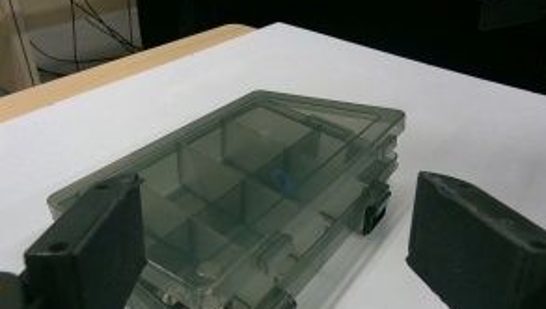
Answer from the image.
Input: How far is the box at pixel x=243, y=205 from where the picture was taken?
(A) 7 inches
(B) 11 inches
Output: (B) 11 inches
Input: need distance the surface at x=146, y=291 to the surface at x=164, y=188
(A) 5 inches
(B) 3 inches
Output: (A) 5 inches
Input: Report the depth value at the surface at x=30, y=149.
(A) 6 inches
(B) 13 inches
(C) 3 inches
(D) 27 inches
Output: (B) 13 inches
Input: Say which is more distant from the camera: the surface at x=146, y=291 or the surface at x=528, y=213.
(A) the surface at x=146, y=291
(B) the surface at x=528, y=213
Output: (B) the surface at x=528, y=213
Input: Checking: how far is the surface at x=213, y=241 from my camera right now?
(A) 37 inches
(B) 23 inches
(C) 9 inches
(D) 14 inches
Output: (C) 9 inches
Input: Which object has the greater depth, the surface at x=164, y=188 or the surface at x=220, y=287?
(A) the surface at x=220, y=287
(B) the surface at x=164, y=188
Output: (B) the surface at x=164, y=188
